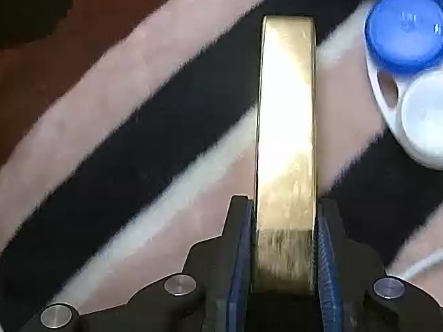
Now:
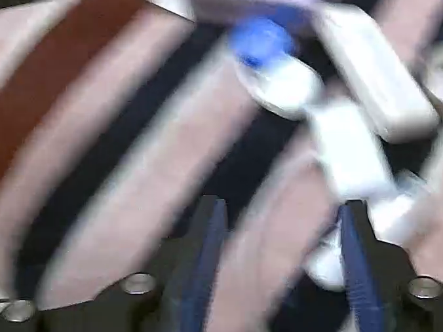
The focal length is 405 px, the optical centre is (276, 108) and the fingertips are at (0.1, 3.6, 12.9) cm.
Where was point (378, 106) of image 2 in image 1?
out of view
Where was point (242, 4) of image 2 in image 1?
out of view
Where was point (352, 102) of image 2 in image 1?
out of view
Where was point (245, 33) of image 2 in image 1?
[382, 9]
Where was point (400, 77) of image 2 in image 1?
out of view
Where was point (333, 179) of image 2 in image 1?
out of view
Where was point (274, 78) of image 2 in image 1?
[419, 93]
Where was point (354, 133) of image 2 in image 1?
out of view
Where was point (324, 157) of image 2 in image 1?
out of view
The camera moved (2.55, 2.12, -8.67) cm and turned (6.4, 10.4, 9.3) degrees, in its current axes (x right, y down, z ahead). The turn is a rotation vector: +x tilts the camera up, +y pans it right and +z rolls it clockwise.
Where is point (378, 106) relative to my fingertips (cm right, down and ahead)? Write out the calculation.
Match in image 1: out of view, so can't triangulate
Depth ≈ 19.1 cm
Right of the camera = (x - centre x) · depth / focal length = (378 - 276) · 19.1 / 405 = 4.8 cm
Down from the camera = (y - centre y) · depth / focal length = (106 - 108) · 19.1 / 405 = -0.1 cm
Offset = (right, down, depth) - fingertips = (4.8, -0.1, 19.1) - (0.1, 3.6, 12.9) = (4.7, -3.7, 6.2) cm
Would closing now pinch that exact spot? no
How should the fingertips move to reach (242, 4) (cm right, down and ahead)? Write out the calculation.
Match in image 1: out of view, so can't triangulate
Depth ≈ 22.9 cm
Right of the camera ≈ -1.9 cm
Down from the camera ≈ -6.1 cm
Offset = (right, down, depth) - fingertips = (-1.9, -6.1, 22.9) - (0.1, 3.6, 12.9) = (-2.0, -9.7, 10.0) cm
Would closing now pinch that exact spot? no
